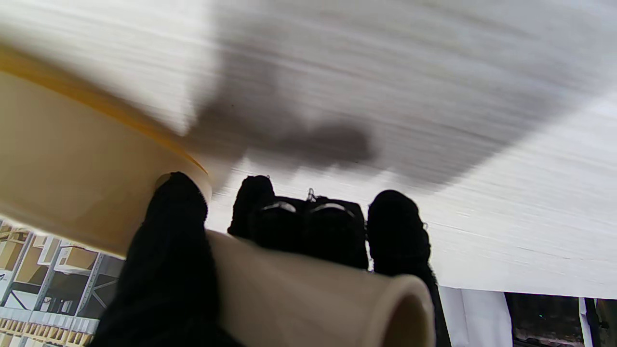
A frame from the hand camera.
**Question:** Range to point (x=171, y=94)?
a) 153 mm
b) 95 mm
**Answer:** b

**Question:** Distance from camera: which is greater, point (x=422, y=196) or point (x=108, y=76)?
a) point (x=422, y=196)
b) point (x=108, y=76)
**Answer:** a

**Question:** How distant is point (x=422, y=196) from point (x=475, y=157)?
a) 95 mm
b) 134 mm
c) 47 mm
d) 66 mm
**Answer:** c

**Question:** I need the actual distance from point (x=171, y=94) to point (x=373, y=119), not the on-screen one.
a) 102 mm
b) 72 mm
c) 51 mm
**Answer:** b

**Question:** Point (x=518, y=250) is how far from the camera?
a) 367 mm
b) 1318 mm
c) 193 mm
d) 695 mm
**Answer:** c

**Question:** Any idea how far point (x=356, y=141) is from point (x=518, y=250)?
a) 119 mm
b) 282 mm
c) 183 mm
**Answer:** c

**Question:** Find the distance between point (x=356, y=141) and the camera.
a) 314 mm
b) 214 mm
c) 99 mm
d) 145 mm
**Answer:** c

